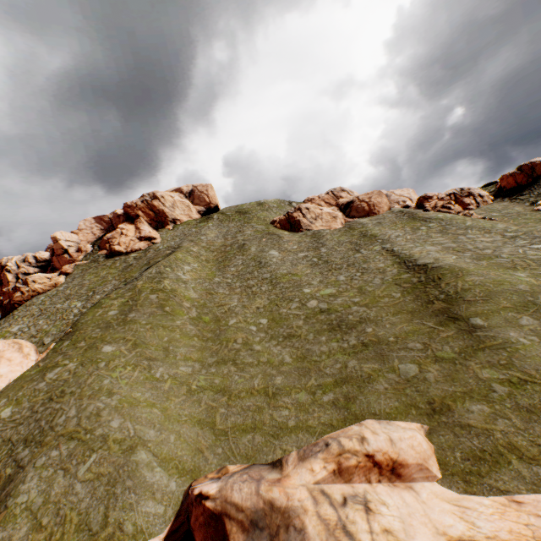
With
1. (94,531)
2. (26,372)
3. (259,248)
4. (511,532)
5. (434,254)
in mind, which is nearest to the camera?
(511,532)

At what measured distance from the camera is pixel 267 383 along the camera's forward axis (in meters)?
20.4

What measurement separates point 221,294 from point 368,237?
2478cm

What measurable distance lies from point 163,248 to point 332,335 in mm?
48596

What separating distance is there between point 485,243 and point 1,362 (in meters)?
51.8

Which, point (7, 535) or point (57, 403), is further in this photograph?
point (57, 403)

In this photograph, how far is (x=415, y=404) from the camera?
15.3 metres

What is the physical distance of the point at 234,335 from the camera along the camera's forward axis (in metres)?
27.2

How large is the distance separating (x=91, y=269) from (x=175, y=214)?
81.8 ft

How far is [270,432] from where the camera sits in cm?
1625

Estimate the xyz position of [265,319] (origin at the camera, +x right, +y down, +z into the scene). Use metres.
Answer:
(-0.50, 5.25, 29.23)

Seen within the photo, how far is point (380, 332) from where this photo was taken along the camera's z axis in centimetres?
2202

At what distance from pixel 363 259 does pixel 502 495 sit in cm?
2816

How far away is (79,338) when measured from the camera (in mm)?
26297

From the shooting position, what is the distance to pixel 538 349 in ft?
52.3

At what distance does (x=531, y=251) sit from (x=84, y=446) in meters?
41.2

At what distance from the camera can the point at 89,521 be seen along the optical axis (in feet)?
39.3

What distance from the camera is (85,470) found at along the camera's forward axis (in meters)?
13.8

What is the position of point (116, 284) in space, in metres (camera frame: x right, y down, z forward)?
(-28.57, 2.58, 50.09)

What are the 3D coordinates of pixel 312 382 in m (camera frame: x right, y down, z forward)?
(3.02, 8.09, 19.55)

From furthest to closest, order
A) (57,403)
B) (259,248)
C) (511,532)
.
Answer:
(259,248) > (57,403) > (511,532)

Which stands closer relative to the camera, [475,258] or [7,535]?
[7,535]

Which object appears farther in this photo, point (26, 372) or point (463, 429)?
point (26, 372)
